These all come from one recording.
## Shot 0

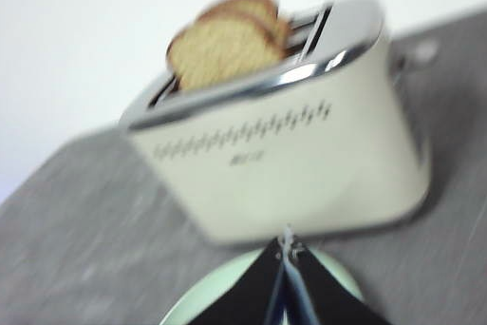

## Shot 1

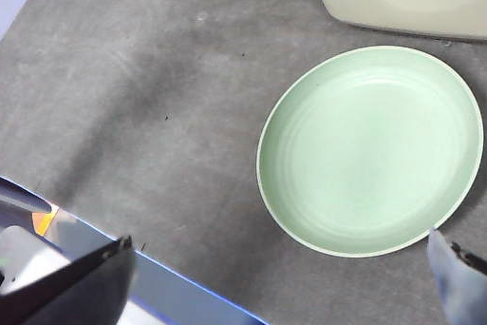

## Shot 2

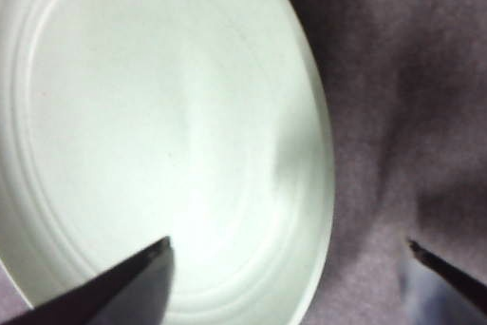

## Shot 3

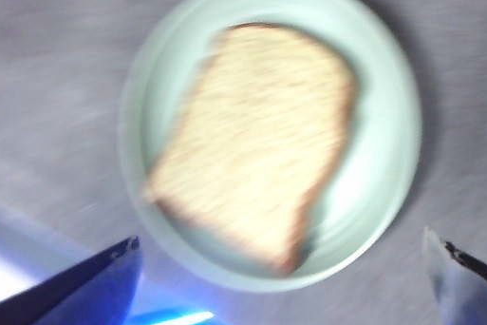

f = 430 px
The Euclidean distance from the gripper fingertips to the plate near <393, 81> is 0.14m.
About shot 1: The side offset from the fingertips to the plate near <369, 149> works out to 0.08m right.
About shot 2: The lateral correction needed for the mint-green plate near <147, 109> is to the left.
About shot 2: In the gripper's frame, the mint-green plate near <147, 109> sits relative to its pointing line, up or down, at 0.03m up.
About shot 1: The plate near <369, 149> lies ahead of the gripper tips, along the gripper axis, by 0.25m.
